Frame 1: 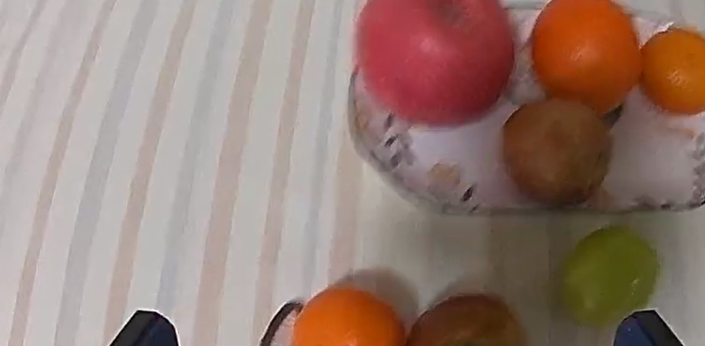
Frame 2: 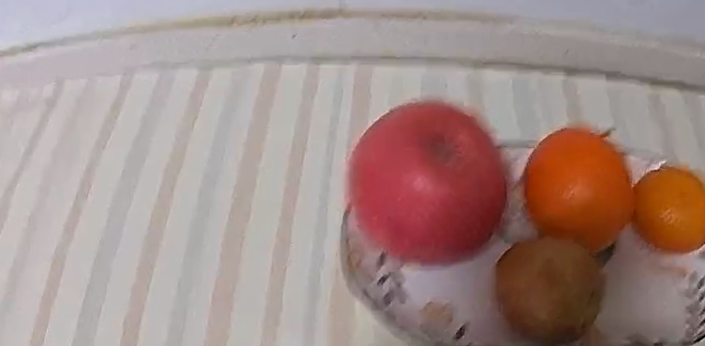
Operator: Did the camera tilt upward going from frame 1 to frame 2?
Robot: yes
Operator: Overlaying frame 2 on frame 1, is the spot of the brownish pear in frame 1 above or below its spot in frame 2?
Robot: above
